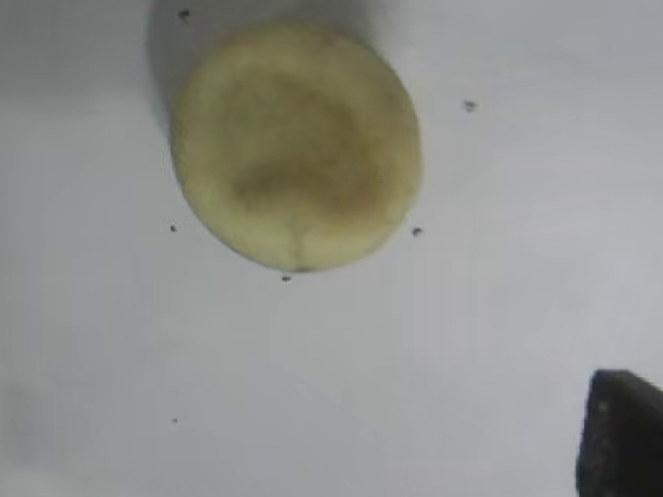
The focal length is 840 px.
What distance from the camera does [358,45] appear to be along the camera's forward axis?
176mm

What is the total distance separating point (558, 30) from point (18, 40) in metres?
0.131

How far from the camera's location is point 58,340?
0.740 feet

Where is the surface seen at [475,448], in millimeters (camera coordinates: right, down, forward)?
(38, 54, 232)

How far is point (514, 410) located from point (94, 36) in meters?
0.145

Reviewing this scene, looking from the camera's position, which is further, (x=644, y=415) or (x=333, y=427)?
(x=333, y=427)

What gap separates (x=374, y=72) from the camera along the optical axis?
17.4cm

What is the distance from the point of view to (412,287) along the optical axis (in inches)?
8.66

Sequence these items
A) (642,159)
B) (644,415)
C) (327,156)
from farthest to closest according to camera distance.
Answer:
(642,159)
(327,156)
(644,415)

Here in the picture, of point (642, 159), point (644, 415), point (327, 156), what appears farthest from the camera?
point (642, 159)

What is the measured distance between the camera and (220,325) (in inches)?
8.80

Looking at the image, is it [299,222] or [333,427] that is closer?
[299,222]

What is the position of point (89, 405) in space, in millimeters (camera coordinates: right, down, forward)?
(-66, 43, 231)

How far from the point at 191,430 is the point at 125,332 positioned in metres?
0.033

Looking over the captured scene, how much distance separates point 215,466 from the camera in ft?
0.770

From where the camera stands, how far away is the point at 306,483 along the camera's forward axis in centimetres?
23.6

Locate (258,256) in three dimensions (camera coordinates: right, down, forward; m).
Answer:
(-0.016, 0.002, 0.183)

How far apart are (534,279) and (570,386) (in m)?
0.031

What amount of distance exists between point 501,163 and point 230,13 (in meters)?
0.076

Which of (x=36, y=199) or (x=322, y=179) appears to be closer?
(x=322, y=179)

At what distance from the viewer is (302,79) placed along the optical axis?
17.2 centimetres

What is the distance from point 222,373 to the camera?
8.95 inches

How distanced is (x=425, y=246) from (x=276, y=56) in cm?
7.0
